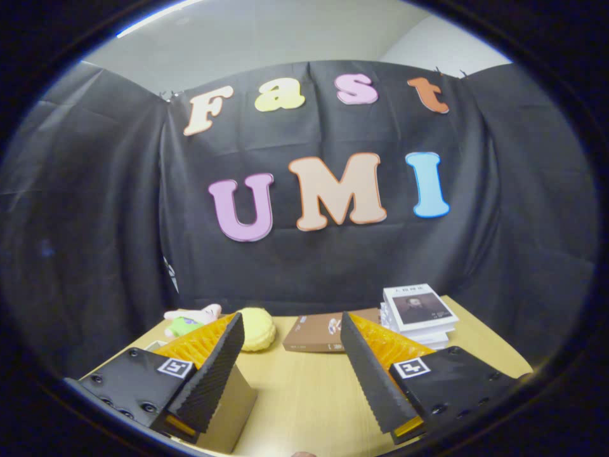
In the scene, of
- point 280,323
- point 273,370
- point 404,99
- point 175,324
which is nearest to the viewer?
point 273,370

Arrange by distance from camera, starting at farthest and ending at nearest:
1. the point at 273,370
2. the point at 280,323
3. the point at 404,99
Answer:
the point at 404,99, the point at 280,323, the point at 273,370

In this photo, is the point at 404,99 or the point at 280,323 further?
the point at 404,99

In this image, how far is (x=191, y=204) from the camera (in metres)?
0.947

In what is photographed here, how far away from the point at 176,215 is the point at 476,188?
147.6 centimetres

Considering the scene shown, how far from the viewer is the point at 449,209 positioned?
75.0 cm

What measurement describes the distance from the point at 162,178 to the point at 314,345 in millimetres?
1145

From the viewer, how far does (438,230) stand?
0.763 metres

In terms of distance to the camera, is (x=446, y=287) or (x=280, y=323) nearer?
(x=280, y=323)

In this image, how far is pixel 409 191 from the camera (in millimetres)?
789

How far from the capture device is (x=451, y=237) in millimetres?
738

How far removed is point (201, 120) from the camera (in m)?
0.918

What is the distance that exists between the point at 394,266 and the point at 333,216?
0.361m

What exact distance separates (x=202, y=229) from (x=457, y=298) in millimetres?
1318

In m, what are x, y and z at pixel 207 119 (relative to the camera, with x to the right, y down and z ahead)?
(-0.535, -0.703, 0.916)

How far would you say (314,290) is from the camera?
34.62 inches

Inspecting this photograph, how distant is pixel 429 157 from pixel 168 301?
1.576m

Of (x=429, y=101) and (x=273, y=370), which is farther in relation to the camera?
(x=429, y=101)

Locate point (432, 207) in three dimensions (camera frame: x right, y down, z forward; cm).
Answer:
(55.1, -10.7, 76.9)

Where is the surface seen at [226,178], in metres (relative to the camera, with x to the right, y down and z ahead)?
(-0.370, -0.278, 0.915)

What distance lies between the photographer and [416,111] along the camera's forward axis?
74.2 cm

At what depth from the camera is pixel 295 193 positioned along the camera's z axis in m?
0.870

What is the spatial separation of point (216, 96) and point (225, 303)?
134.0 centimetres
